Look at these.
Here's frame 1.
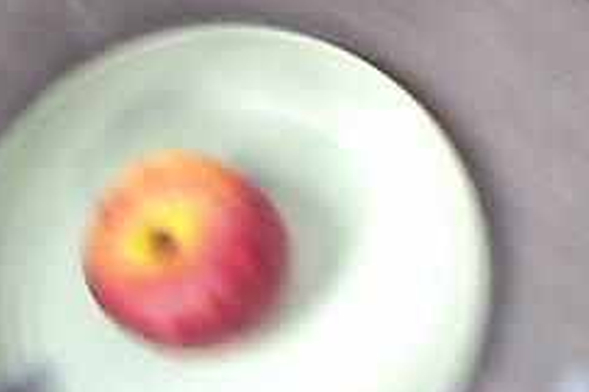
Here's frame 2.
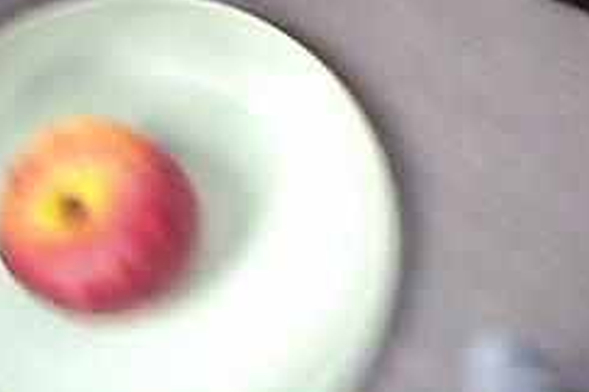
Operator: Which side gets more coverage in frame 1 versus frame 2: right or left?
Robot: left
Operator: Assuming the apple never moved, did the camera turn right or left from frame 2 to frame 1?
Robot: left
